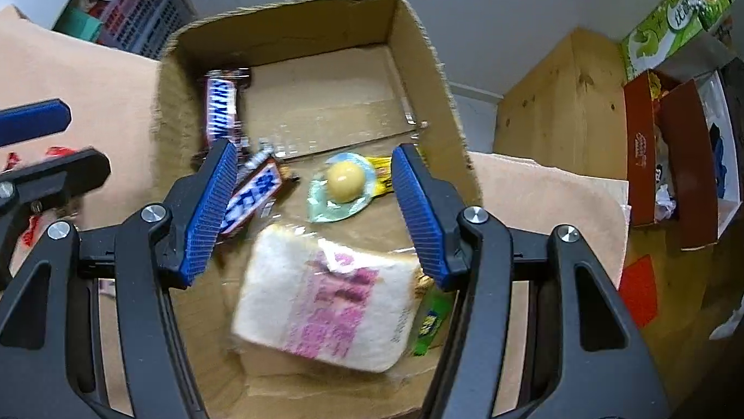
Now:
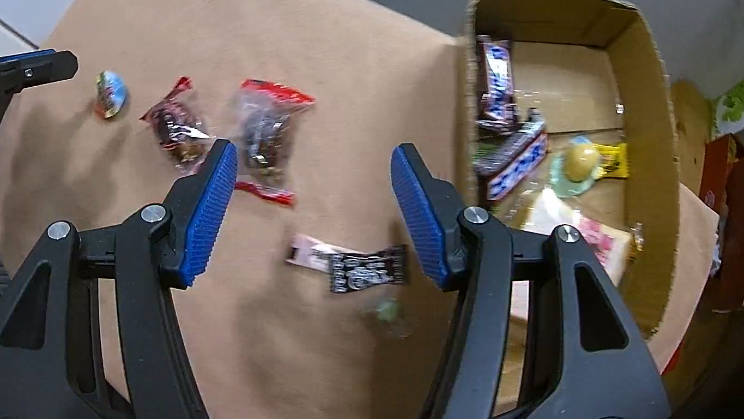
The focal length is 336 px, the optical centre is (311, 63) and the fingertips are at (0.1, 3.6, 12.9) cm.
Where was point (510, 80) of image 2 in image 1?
[234, 112]
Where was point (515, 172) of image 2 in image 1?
[241, 206]
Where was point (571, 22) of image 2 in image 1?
[315, 30]
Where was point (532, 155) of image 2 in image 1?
[260, 187]
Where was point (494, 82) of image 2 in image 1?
[213, 118]
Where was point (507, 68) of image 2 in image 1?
[231, 100]
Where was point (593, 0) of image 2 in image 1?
[325, 3]
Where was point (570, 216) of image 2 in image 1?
[312, 249]
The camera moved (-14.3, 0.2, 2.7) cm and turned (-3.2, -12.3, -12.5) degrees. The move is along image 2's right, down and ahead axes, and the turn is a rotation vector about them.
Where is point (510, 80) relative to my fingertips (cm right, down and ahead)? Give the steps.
Match in image 1: (234, 112)
Lens distortion: too large to triangulate
Estimated depth: about 19.7 cm
Right of the camera: about 13.3 cm
Down from the camera: about 1.1 cm
Offset = (right, down, depth) - fingertips = (13.3, 1.1, 19.7) - (0.1, 3.6, 12.9) = (13.2, -2.5, 6.8) cm
Is that point where the fingertips would close? no
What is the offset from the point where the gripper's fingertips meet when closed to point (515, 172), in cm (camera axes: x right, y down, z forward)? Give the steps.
Match in image 1: (241, 206)
Lens distortion: too large to triangulate
Estimated depth: about 17.0 cm
Right of the camera: about 12.5 cm
Down from the camera: about 6.7 cm
Offset = (right, down, depth) - fingertips = (12.5, 6.7, 17.0) - (0.1, 3.6, 12.9) = (12.4, 3.1, 4.1) cm
Is that point where the fingertips would close? no
